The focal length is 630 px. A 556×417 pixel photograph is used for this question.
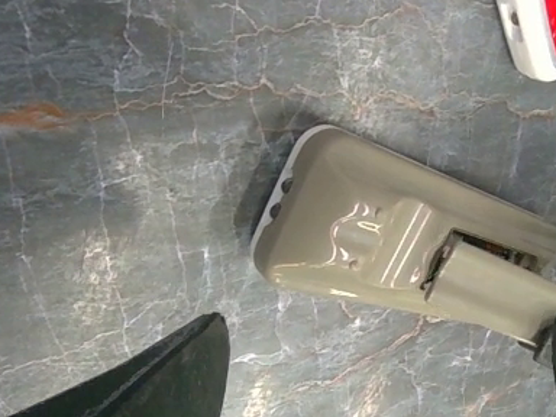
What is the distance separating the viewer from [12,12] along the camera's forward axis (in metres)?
0.143

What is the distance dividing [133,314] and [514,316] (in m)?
0.121

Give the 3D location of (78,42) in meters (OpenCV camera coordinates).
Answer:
(-0.043, -0.036, 0.151)

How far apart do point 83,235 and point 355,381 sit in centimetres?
12.4

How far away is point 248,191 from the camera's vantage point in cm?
18.6

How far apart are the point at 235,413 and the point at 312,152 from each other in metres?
0.101

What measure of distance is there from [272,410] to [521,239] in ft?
0.367

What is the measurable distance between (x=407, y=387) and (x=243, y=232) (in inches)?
4.64

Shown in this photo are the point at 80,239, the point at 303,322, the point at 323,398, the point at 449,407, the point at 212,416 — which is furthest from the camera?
the point at 449,407

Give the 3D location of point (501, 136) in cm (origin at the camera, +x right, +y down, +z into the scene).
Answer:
(8.3, -2.7, 22.4)

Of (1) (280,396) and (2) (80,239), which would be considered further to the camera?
(1) (280,396)

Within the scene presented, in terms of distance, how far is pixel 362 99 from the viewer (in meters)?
0.190

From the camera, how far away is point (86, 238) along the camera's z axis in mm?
171

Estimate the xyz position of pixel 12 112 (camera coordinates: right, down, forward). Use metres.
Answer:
(-0.057, -0.021, 0.151)

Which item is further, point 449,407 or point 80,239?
point 449,407

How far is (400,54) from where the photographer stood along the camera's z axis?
0.190m

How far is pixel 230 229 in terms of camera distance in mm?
189

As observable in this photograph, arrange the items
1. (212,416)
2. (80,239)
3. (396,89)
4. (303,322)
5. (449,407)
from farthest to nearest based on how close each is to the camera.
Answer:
(449,407) → (303,322) → (396,89) → (80,239) → (212,416)

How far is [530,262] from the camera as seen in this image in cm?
23.1

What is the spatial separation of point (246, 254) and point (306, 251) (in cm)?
2.4

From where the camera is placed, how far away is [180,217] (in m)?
0.180

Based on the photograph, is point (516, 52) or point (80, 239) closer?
point (80, 239)

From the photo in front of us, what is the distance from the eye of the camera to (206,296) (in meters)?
0.195
